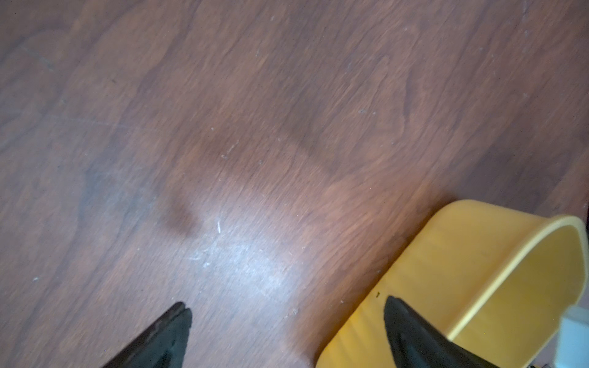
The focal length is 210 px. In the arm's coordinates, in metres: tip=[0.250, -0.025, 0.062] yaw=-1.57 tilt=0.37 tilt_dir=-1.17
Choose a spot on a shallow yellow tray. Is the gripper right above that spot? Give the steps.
Shallow yellow tray: pixel (489, 272)
Spot straight below the gripper: (267, 242)
Error right in the picture: about 0.119 m
Error up in the picture: about -0.007 m
Picture right, in the arm's axes = (cos(yaw), sin(yaw)) = (cos(-1.57), sin(-1.57)) = (0.001, -1.000)
Picture up, in the arm's axes = (-sin(yaw), cos(yaw)) = (1.000, 0.001)
Move = error right * picture right + error up * picture up = 0.119 * (0.001, -1.000) + (-0.007) * (1.000, 0.001) = (-0.007, -0.119) m
Target = tip + move = (0.250, -0.025) + (-0.007, -0.119) = (0.243, -0.144) m
Length of the move = sqrt((-0.007)^2 + (-0.119)^2) = 0.119 m
Lined up (within 0.02 m)? 0.119 >= 0.02, so no
